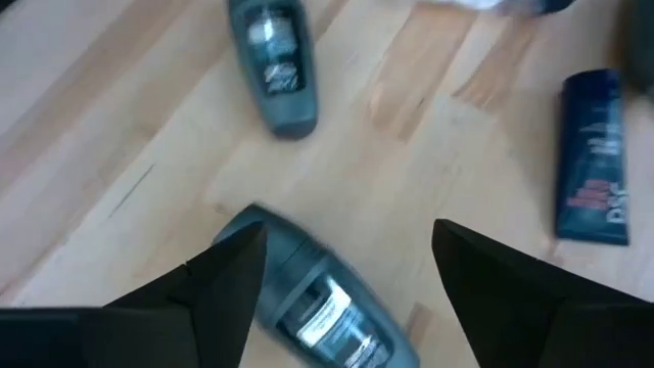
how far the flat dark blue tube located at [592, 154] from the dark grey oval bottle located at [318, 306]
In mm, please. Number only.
181
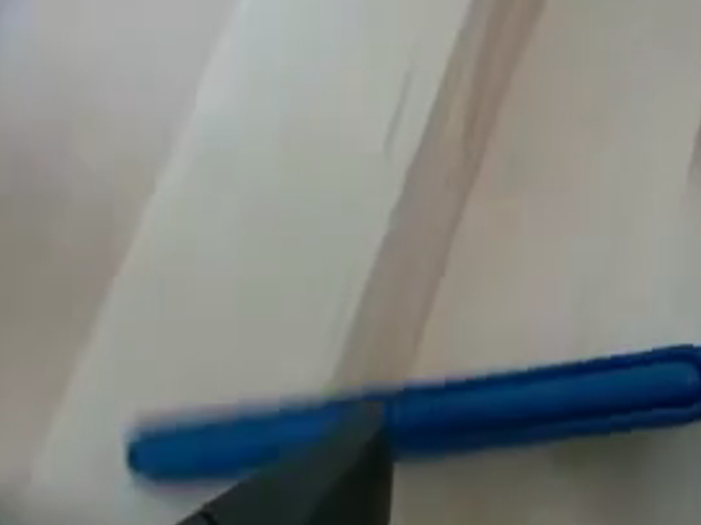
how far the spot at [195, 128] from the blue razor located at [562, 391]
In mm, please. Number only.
82
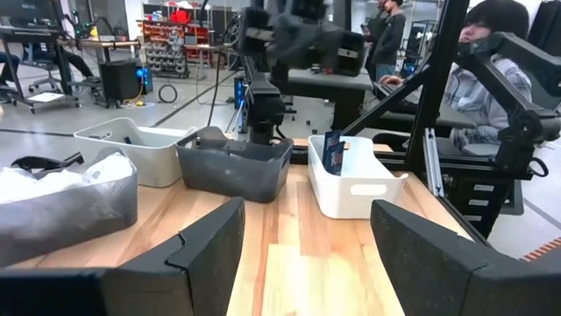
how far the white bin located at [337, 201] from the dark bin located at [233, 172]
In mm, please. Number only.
180
